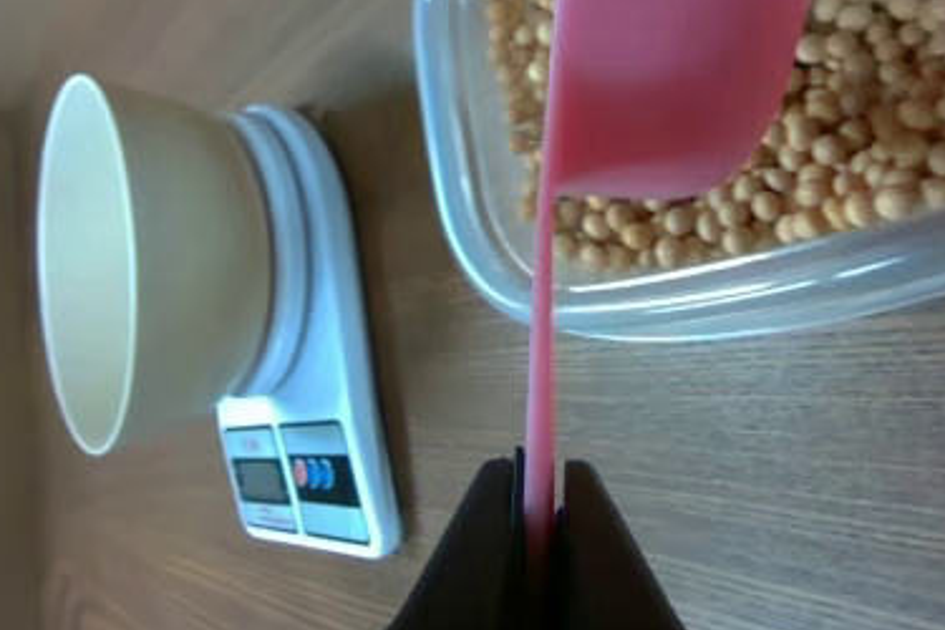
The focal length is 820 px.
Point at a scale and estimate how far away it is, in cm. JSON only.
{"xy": [301, 419], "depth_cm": 38.1}
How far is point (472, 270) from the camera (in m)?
0.193
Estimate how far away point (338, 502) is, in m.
0.363
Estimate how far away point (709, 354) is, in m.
0.232
